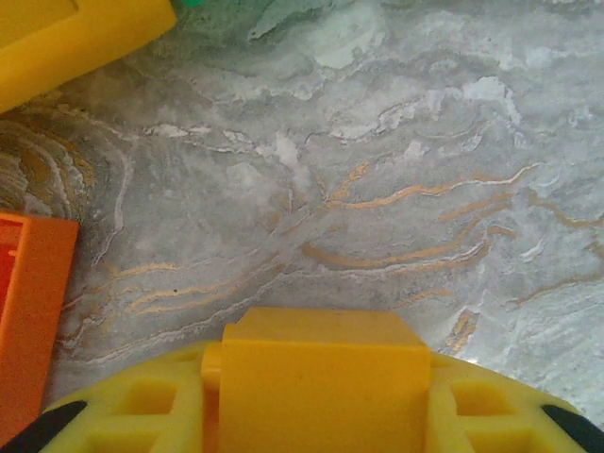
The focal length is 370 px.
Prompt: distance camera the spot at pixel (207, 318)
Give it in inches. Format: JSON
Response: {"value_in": 3.9}

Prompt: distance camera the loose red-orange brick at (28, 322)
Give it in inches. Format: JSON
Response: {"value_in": 3.2}

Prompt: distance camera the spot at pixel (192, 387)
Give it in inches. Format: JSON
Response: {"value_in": 2.7}

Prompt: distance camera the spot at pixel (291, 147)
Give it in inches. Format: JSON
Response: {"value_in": 4.0}

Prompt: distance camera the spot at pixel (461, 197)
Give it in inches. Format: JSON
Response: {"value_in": 4.1}

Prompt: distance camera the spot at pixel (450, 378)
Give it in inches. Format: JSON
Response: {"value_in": 2.8}

